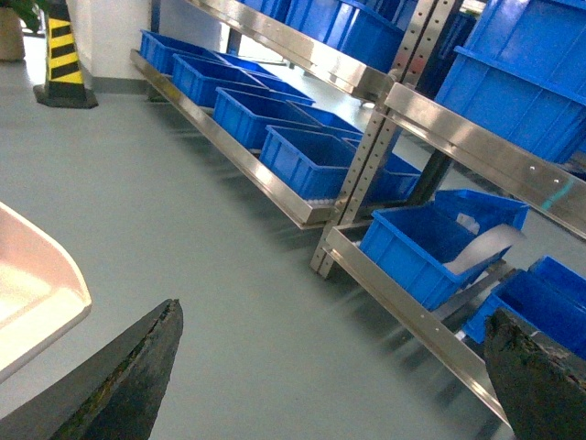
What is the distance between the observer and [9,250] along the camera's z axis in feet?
0.741

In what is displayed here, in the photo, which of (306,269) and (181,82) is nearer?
(306,269)

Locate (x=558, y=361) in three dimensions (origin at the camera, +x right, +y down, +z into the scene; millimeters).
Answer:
(54, 28, 76)

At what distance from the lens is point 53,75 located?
7.490 feet

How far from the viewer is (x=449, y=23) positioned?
107.1 centimetres

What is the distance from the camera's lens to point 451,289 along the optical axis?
1147mm

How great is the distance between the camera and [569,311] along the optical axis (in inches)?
51.24

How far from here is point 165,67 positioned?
223.8 centimetres

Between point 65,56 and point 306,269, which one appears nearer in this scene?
point 306,269

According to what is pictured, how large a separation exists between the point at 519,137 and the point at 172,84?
190.1cm

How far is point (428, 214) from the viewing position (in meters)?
1.537

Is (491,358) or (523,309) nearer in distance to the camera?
(491,358)

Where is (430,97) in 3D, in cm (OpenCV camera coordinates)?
(44.4, -43.8, 123.3)

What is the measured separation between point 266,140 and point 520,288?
3.908 ft

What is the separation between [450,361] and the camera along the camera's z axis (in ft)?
3.622

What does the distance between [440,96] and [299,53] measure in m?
0.561

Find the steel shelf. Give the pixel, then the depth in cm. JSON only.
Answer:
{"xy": [476, 137], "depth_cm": 94.1}

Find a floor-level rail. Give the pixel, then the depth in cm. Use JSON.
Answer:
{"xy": [412, 317], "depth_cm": 119.3}

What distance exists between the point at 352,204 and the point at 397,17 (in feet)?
2.207
